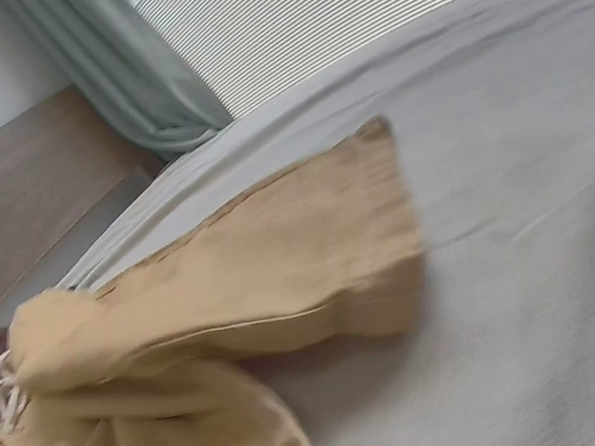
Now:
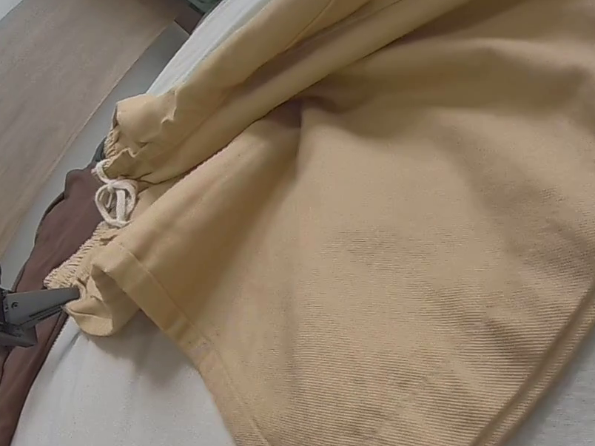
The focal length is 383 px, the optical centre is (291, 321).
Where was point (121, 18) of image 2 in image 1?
[87, 161]
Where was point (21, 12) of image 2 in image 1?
out of view
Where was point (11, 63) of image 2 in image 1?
out of view
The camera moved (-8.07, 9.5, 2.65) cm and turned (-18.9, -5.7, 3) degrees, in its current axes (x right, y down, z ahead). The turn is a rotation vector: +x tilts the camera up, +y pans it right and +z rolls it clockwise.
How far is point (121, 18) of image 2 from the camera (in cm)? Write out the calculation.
Match in image 1: (87, 161)
Lens distortion: too large to triangulate
Depth ≈ 93.2 cm
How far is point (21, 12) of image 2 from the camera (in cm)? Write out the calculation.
Match in image 1: out of view, so can't triangulate
Depth ≈ 74.1 cm
